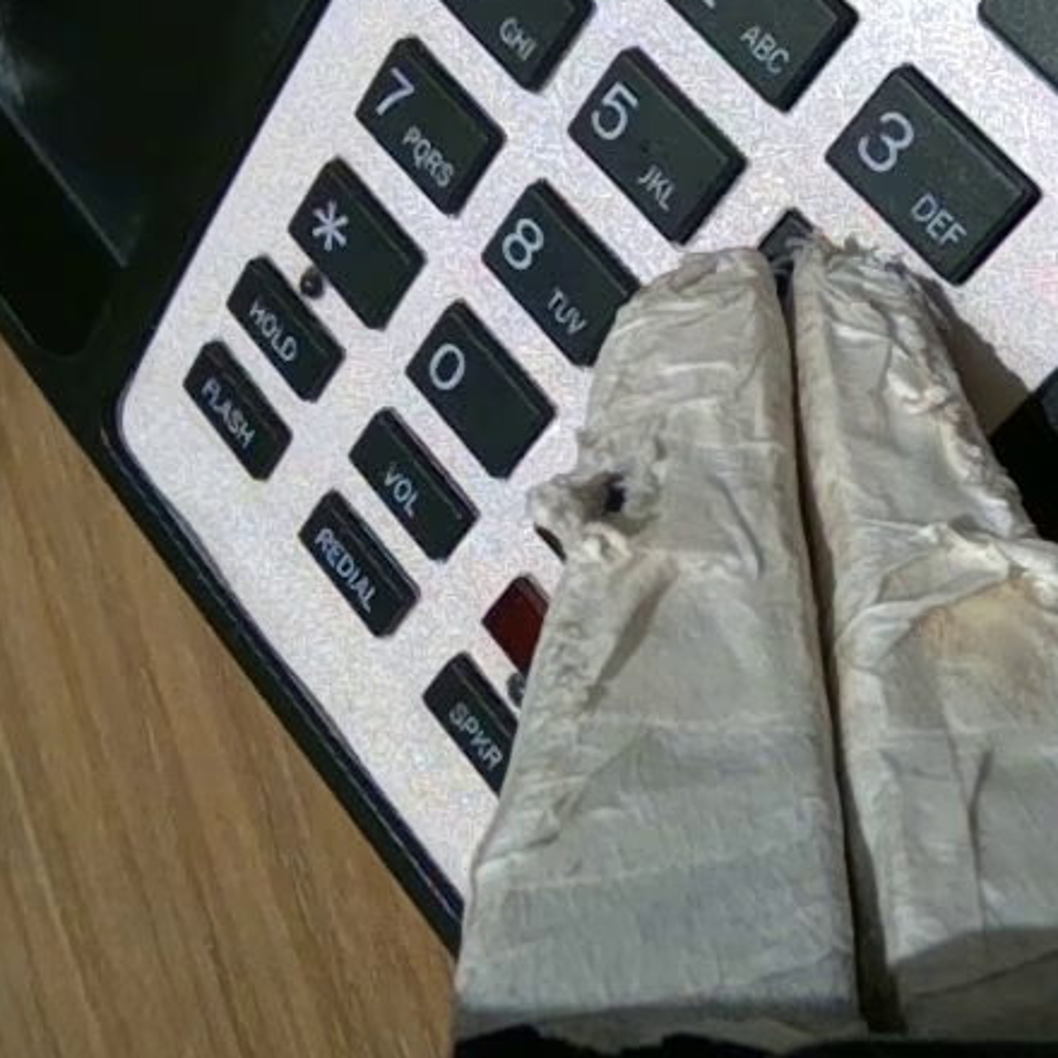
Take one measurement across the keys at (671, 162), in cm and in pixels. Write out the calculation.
Real size ≈ 1.5 cm
Edges: (597, 88), (714, 205)
Size in pixels = √((714 − 597)² + (205 − 88)²) = 165 px
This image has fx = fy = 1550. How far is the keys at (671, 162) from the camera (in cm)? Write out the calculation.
Depth = focal length × real size / size in pixels = 1550 × 1.5 / 165 = 14.1 cm
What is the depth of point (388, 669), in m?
0.16
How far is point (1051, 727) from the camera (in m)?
0.08
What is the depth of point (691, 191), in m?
0.13
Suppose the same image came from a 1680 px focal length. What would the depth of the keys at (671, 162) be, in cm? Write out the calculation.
Depth = focal length × real size / size in pixels = 1680 × 1.5 / 165 = 15.3 cm
